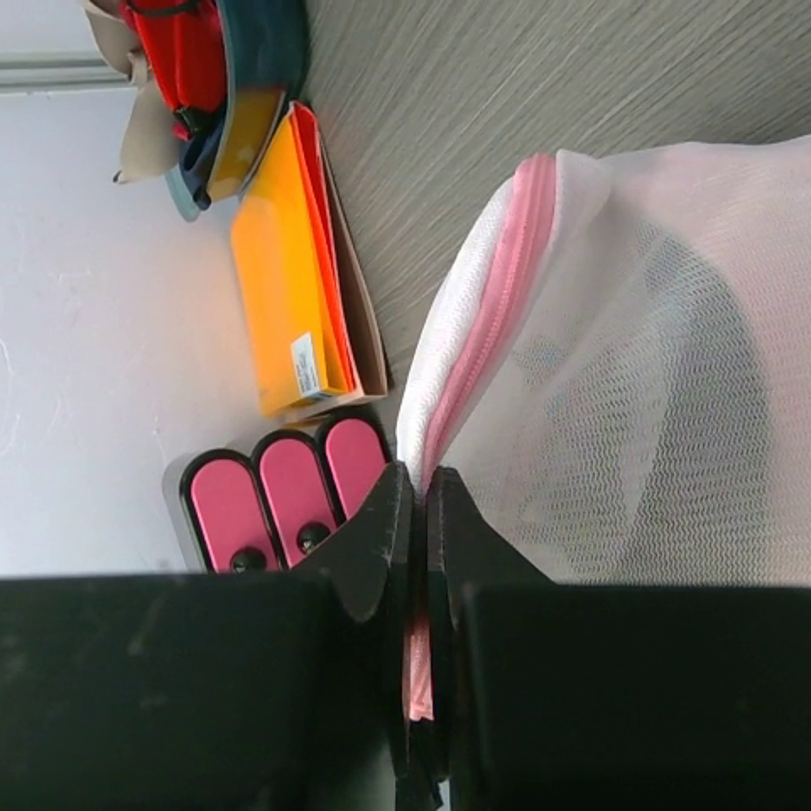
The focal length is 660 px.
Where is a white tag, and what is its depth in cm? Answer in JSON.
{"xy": [304, 364], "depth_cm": 59.8}
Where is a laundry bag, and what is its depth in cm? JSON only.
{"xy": [695, 364], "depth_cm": 18.5}
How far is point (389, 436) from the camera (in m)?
0.60
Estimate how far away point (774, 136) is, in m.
0.23
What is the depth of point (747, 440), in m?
0.18
